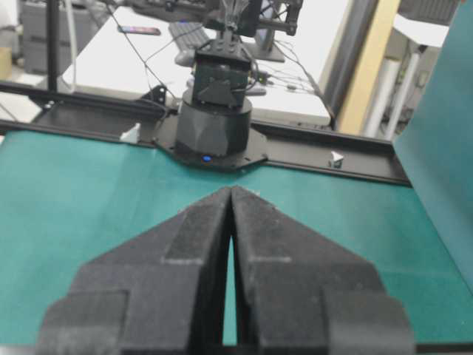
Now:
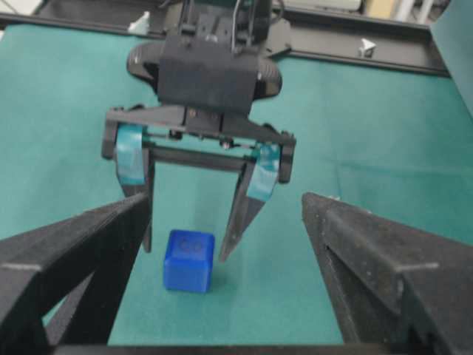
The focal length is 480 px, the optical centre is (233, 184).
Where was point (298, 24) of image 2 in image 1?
[274, 137]
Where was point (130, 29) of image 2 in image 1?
[122, 138]
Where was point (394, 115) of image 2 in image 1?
[361, 220]
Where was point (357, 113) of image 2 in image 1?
[327, 218]
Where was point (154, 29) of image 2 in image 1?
[143, 139]
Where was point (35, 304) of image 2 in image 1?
on the gripper
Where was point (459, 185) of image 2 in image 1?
[422, 286]
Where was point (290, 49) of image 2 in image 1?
[266, 159]
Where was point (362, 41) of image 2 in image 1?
[331, 153]
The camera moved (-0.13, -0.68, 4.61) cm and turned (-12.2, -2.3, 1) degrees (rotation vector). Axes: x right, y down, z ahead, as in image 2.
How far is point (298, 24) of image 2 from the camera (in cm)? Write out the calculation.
In image 1: (274, 137)
Lens distortion: small
Without the rotation = (274, 137) rotated by (12.2, 2.3, -1) degrees = (294, 29)
Shift in y = 29 - 24 = 5 px, too small to triangulate
Depth ≈ 81.2 cm
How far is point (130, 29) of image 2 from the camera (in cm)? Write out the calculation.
In image 1: (122, 138)
Lens distortion: small
Without the rotation = (122, 138) rotated by (12.2, 2.3, -1) degrees = (136, 34)
Shift in x = 136 - 130 = 6 px, too small to triangulate
Depth ≈ 71.5 cm
